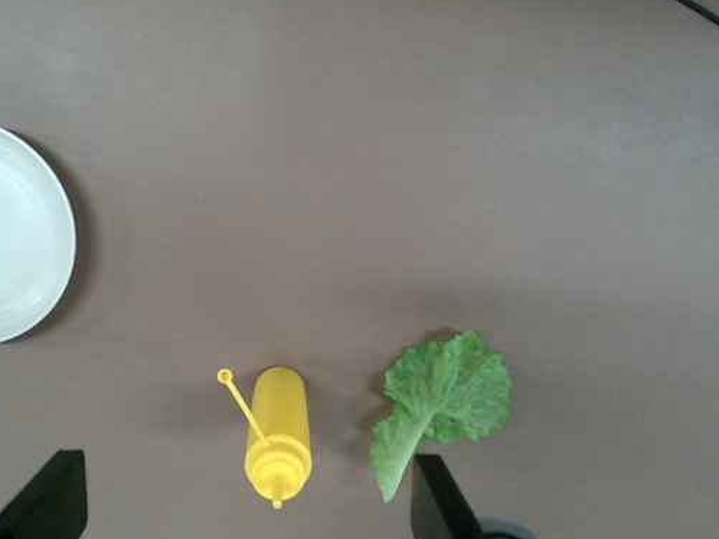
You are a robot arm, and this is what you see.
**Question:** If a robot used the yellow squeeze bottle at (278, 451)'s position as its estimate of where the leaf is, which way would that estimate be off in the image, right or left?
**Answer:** left

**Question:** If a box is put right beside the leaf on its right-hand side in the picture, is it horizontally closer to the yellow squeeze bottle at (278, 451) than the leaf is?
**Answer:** no

